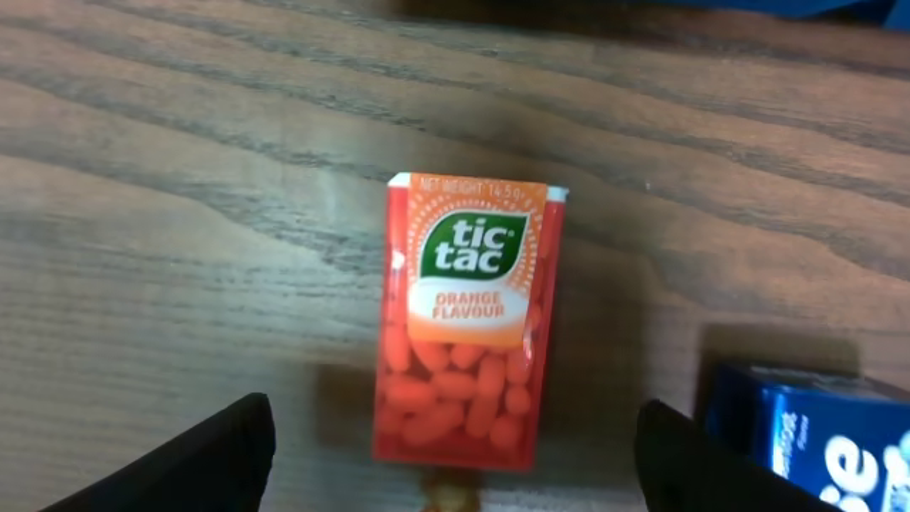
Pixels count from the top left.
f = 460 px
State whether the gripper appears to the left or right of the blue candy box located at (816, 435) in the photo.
left
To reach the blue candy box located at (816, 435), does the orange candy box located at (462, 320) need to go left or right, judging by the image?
right
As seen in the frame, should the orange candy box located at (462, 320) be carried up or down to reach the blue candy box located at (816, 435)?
down
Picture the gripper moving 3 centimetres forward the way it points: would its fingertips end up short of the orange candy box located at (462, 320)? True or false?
False
